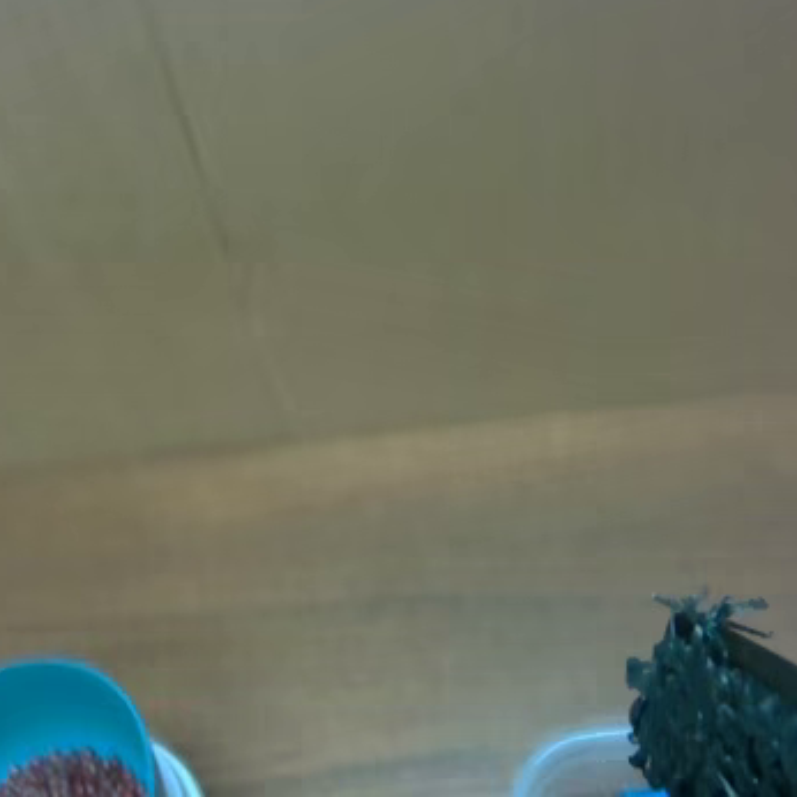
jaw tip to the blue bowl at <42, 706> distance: 35 cm.
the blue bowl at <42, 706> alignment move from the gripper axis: Left 13 cm / down 25 cm.
